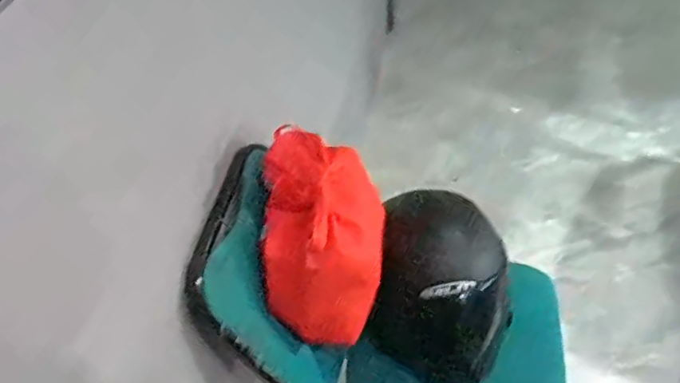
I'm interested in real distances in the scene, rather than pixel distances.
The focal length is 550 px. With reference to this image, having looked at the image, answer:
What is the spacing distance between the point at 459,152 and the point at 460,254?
0.929 meters

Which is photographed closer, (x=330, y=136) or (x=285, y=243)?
(x=285, y=243)

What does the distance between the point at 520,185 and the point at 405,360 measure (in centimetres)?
98.7

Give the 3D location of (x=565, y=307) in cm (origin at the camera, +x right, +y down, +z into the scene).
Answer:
(62.5, 32.2, 153.7)

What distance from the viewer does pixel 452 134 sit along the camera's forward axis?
6.188 ft

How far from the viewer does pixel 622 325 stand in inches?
59.17

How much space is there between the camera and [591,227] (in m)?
1.715

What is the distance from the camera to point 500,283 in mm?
1032

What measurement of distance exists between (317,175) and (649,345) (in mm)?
1153

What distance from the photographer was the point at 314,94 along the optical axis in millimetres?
1792

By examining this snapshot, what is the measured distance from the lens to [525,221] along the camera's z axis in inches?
71.09

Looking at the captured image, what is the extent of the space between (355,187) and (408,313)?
291mm

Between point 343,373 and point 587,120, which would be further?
point 587,120

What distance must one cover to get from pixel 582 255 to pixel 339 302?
1.050 m

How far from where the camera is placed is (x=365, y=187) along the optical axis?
94.1 centimetres

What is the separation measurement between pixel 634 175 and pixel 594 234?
0.834 ft

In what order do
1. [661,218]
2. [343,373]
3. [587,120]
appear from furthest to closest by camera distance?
[587,120] > [661,218] > [343,373]

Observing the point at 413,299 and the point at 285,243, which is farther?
the point at 413,299

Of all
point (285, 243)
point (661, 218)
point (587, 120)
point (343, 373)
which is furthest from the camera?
point (587, 120)

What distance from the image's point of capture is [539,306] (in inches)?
42.27

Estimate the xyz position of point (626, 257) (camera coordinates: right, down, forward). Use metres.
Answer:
(0.871, 0.200, 1.689)

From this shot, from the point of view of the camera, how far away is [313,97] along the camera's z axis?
179.4 centimetres

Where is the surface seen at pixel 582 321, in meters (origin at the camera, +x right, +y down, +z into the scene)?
(0.662, 0.357, 1.517)
